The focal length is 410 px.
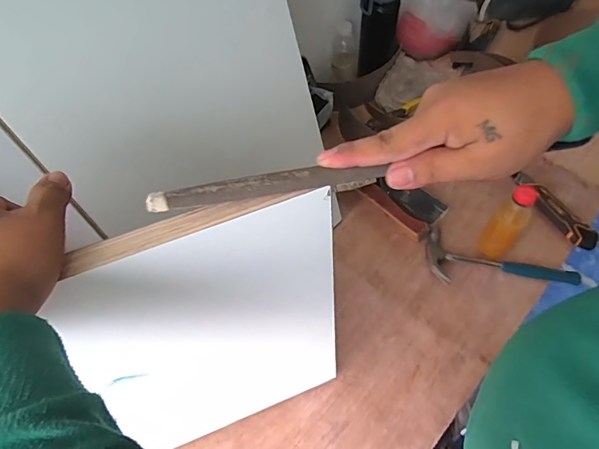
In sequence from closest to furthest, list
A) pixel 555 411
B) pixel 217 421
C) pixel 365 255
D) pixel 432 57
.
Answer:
pixel 555 411
pixel 217 421
pixel 365 255
pixel 432 57

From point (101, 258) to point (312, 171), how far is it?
14.7 centimetres

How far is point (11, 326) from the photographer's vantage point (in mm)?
199

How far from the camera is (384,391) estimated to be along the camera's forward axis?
0.65 m

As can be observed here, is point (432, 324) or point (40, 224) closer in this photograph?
point (40, 224)

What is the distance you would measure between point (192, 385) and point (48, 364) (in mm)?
462

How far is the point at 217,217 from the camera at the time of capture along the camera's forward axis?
27.2cm

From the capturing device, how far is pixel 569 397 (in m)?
0.24

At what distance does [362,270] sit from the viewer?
75.4 cm

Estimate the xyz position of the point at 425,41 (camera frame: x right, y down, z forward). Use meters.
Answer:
(0.308, -0.447, 1.002)

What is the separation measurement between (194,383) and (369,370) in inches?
10.78

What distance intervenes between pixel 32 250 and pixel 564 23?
1.19 metres

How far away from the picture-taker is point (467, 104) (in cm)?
25.5

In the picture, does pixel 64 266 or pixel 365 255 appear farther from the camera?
pixel 365 255

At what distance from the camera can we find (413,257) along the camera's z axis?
2.570 ft

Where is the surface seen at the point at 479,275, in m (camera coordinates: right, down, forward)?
(0.323, 0.092, 0.738)

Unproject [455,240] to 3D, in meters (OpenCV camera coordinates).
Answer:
(0.291, 0.029, 0.767)

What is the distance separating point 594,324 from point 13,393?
1.077ft

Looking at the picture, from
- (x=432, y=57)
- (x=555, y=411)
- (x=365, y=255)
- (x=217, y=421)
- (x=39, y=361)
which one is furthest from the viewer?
(x=432, y=57)

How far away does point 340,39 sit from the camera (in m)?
0.87

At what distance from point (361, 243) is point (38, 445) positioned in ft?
2.12

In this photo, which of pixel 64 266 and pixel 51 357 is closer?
pixel 51 357

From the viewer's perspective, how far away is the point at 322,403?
64.4 cm
